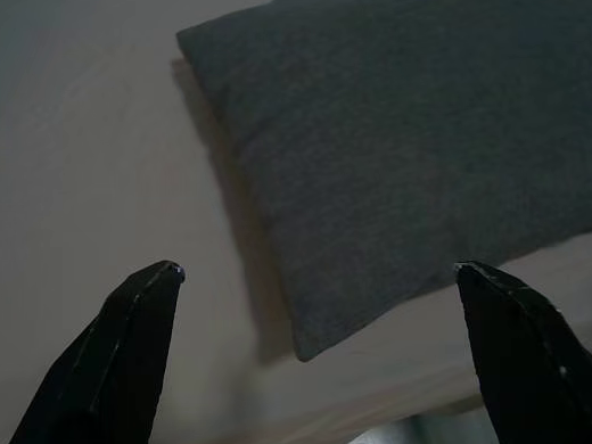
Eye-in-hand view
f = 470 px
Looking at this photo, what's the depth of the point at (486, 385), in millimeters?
around 94 mm

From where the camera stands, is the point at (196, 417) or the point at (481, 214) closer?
the point at (481, 214)

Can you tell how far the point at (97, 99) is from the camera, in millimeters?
around 435 mm

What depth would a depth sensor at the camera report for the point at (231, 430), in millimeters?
around 309 mm

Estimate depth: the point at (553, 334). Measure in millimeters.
around 79 mm

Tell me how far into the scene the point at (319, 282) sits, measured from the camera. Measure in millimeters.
around 267 mm

